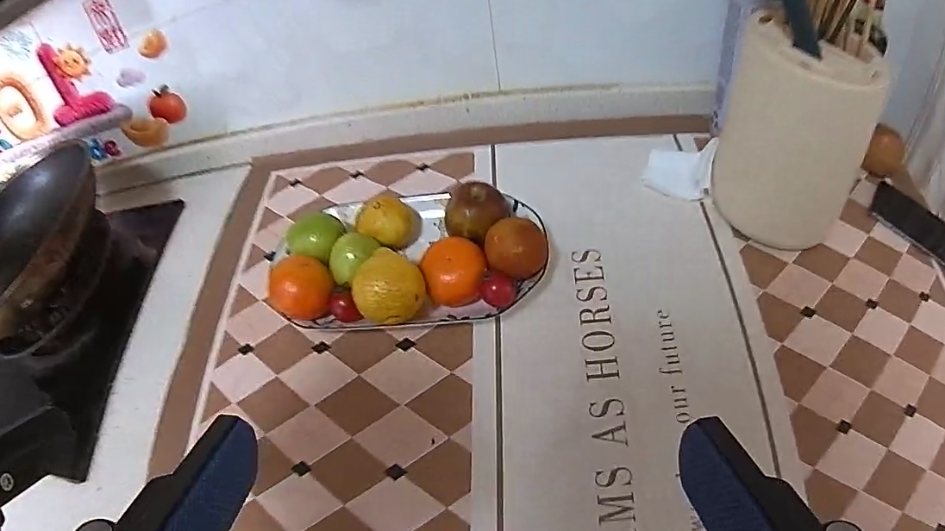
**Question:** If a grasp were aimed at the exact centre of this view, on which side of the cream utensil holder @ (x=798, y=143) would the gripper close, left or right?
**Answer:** left

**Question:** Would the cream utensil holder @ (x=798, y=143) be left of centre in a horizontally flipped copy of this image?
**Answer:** yes

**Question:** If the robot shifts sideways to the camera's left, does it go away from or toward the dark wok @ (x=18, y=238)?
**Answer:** toward

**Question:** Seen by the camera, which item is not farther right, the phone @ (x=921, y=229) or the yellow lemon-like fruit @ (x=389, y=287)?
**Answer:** the yellow lemon-like fruit

